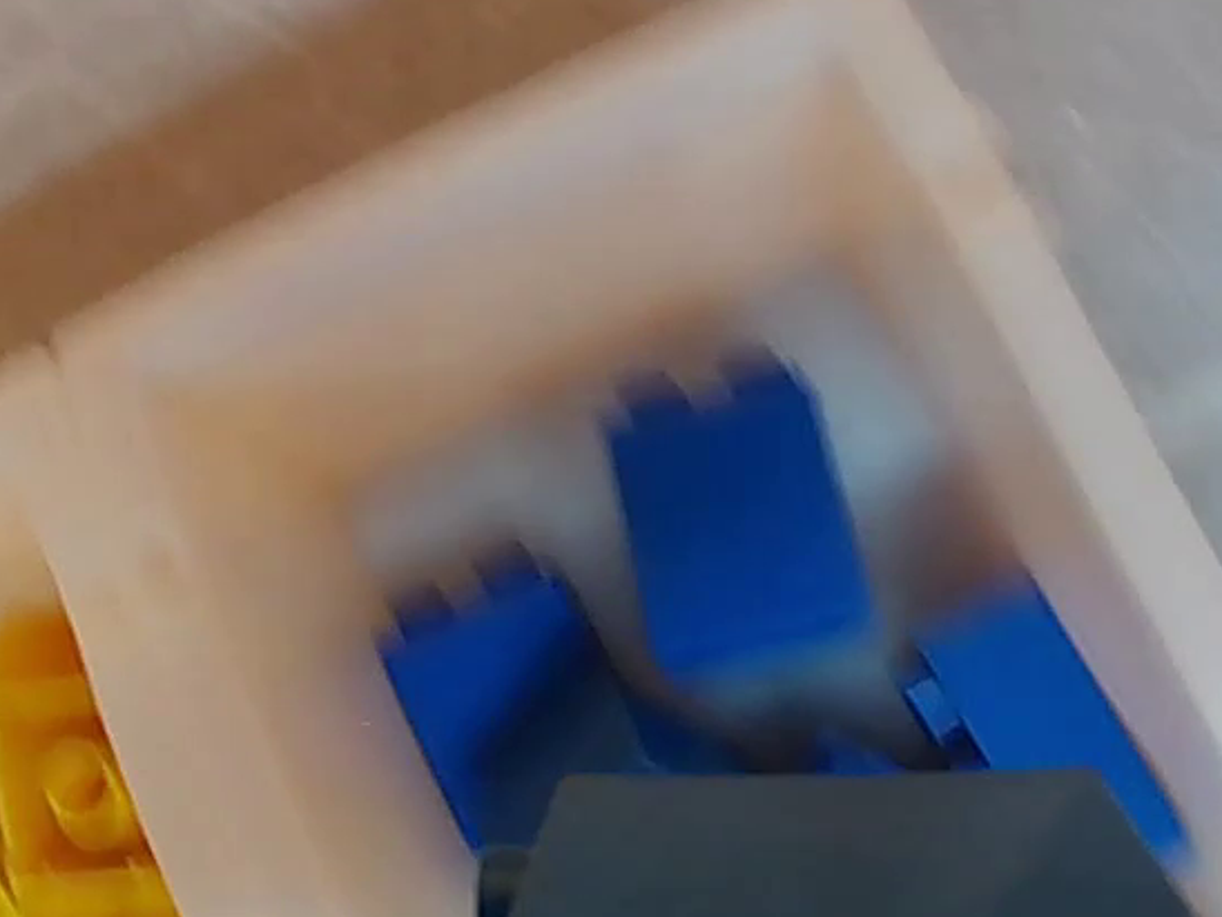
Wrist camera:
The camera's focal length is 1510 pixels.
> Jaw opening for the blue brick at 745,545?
3.1 centimeters
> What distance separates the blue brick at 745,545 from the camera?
It's 21.2 centimeters away.
